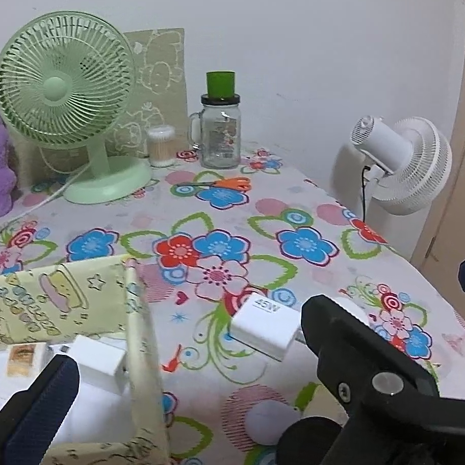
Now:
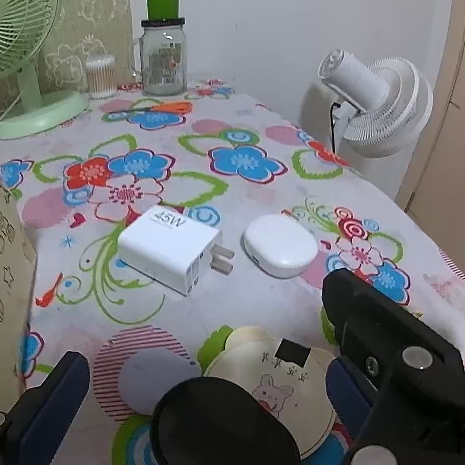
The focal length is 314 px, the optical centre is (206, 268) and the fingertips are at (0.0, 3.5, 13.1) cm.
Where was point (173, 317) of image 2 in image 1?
[274, 377]
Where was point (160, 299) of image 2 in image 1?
[263, 365]
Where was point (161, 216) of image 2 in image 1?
[261, 303]
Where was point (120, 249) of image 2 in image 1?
[231, 327]
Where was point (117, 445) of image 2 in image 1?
out of view
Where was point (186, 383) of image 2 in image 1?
[299, 423]
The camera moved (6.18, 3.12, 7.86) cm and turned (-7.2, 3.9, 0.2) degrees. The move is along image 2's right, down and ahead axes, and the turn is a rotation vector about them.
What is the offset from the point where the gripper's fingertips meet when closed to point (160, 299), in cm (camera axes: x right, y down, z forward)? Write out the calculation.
Match in image 1: (263, 365)
Lens distortion: small
With the camera's turn undone = (263, 365) rotated by (7.2, -3.9, -0.2) degrees = (240, 322)
Shift in x = 240 - 160 = 80 px
Pixels from centre = 240 - 206 = 34 px
Depth = (focal length * move right - pixels from centre * move ahead) / shift = (314 * 6.18 - 34 * 7.86) / 80 = (1940.52 - 267.24) / 80 = 1673.28 / 80 = 20.9 cm
Right of the camera = (x - centre x) * depth / focal length = (160 - 206) * 20.9 / 314 = -3.1 cm
Down from the camera = (y - centre y) * depth / focal length = (299 - 268) * 20.9 / 314 = 2.1 cm
From the fingertips = (right, down, depth) - fingertips = (-3.1, 2.1, 20.9) - (0.0, 3.5, 13.1) = (-3.1, -1.4, 7.8) cm
Would the fingertips close on that exact spot? no
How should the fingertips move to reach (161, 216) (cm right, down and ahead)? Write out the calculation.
Match in image 1: (261, 303)
Lens distortion: small
With the camera's turn undone = (261, 303) rotated by (7.2, -3.9, -0.2) degrees = (239, 263)
Shift in x = 239 - 161 = 78 px
Pixels from centre = 239 - 206 = 33 px
Depth = (focal length * move right - pixels from centre * move ahead) / shift = (314 * 6.18 - 33 * 7.86) / 78 = (1940.52 - 259.38) / 78 = 1681.14 / 78 = 21.6 cm
Right of the camera = (x - centre x) * depth / focal length = (161 - 206) * 21.6 / 314 = -3.1 cm
Down from the camera = (y - centre y) * depth / focal length = (216 - 268) * 21.6 / 314 = -3.6 cm
From the fingertips = (right, down, depth) - fingertips = (-3.1, -3.6, 21.6) - (0.0, 3.5, 13.1) = (-3.1, -7.1, 8.5) cm
Would the fingertips close on that exact spot? no
